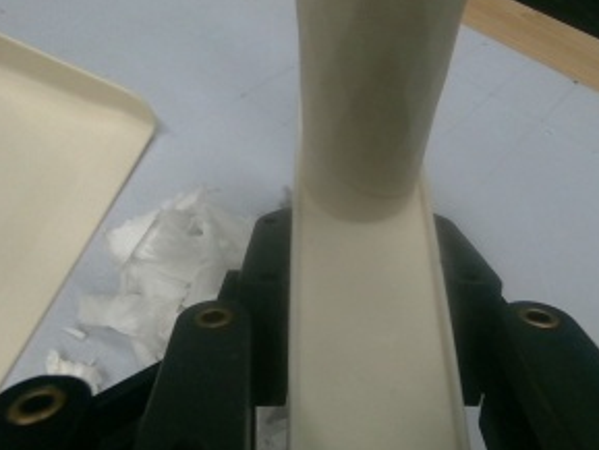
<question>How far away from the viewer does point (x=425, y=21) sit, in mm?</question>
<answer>Around 63 millimetres.</answer>
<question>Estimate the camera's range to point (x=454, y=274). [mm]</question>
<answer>Around 84 millimetres.</answer>
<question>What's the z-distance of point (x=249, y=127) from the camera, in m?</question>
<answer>Around 0.220 metres.</answer>
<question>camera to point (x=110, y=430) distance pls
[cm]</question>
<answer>Around 6.5 centimetres.</answer>
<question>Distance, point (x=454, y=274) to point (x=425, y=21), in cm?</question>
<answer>Around 4.5 centimetres.</answer>
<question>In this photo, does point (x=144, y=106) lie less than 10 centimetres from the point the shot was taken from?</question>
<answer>No.</answer>
